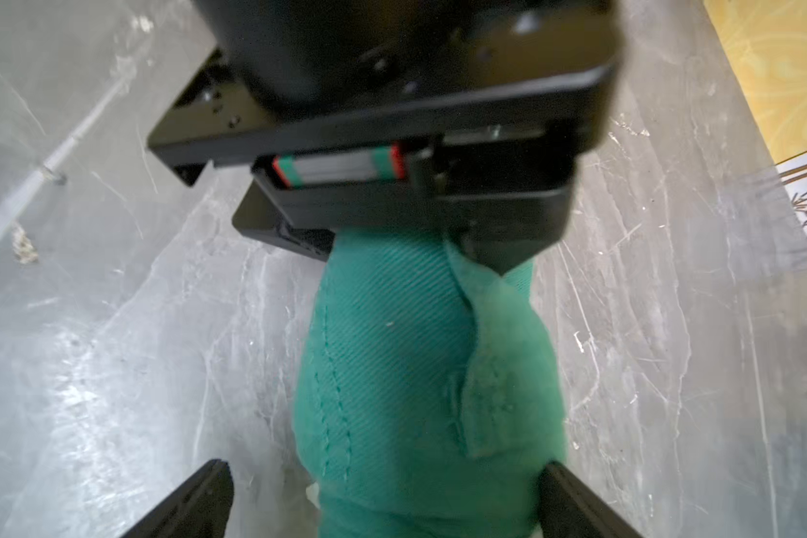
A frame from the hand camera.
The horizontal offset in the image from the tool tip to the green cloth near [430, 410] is 1.5 cm to the right.
